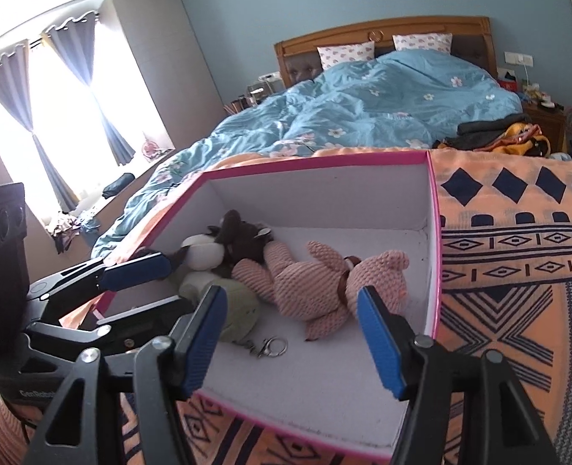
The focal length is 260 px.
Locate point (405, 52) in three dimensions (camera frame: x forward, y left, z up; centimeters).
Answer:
(117.9, -72.3, 109.1)

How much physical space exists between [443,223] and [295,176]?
0.608 feet

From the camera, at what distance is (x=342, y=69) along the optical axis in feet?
4.675

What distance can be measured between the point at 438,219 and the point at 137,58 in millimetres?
2605

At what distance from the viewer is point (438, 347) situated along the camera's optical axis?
0.066 m

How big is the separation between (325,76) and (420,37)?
73.3 cm

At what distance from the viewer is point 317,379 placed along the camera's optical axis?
19.9 cm

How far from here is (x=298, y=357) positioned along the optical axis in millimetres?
222

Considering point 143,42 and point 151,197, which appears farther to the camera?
point 143,42

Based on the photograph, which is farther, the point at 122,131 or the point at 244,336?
the point at 122,131

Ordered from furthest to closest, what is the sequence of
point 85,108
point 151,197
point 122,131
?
point 122,131, point 85,108, point 151,197

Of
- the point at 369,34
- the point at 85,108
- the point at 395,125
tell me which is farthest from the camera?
the point at 85,108

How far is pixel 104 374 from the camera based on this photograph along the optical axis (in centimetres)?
5.9

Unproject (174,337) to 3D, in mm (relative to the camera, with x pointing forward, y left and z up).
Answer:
(80, 39, -37)

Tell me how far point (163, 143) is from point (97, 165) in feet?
2.264

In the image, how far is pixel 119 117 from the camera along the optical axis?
191.3 cm

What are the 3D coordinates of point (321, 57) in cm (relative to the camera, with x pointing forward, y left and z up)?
(162.7, -26.4, 131.3)

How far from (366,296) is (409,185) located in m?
0.172

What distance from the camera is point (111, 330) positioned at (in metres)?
0.094

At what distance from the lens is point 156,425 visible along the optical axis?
0.144 feet

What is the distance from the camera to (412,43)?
118.6cm

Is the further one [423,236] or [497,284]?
[423,236]

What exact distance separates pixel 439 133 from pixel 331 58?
1.338 meters
